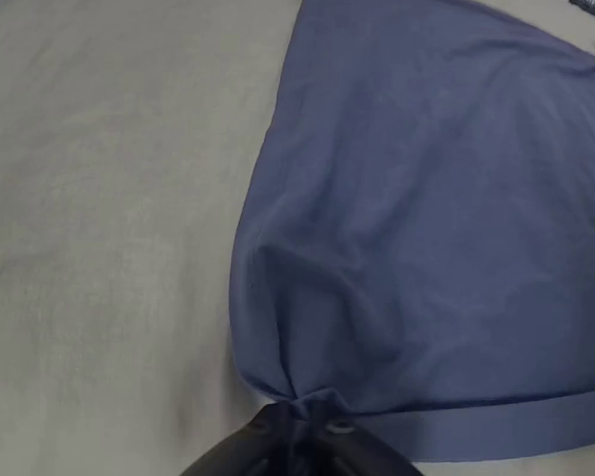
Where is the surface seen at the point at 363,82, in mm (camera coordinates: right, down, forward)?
(46, -109, 221)

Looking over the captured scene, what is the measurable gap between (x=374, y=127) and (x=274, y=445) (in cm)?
17.9

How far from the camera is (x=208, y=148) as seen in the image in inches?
7.23

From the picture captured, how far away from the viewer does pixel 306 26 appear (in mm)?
261

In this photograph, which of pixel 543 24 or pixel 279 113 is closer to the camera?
pixel 279 113

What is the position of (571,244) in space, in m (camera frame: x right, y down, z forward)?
(0.173, 0.001, 0.172)

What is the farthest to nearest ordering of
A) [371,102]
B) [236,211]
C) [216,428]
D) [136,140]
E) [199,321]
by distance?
[371,102]
[136,140]
[236,211]
[199,321]
[216,428]

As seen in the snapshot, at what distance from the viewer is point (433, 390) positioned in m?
0.14

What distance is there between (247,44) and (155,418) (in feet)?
0.86

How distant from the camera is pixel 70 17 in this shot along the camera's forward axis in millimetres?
312

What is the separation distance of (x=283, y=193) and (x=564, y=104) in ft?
0.93

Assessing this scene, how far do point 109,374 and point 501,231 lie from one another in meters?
0.21

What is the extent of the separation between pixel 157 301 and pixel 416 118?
18.5 centimetres

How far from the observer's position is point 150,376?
122 mm

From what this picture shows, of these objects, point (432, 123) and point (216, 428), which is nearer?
point (216, 428)

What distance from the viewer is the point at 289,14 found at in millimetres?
280

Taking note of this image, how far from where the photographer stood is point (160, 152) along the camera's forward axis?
18.2 centimetres

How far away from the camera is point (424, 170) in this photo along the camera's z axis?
0.18 metres

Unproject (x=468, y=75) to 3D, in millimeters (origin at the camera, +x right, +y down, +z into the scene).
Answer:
(138, -135, 238)

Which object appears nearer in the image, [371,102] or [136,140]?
[136,140]

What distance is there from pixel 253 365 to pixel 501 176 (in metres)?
0.18

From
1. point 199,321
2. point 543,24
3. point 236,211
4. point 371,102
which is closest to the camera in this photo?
point 199,321

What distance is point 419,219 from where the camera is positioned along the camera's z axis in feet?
0.56
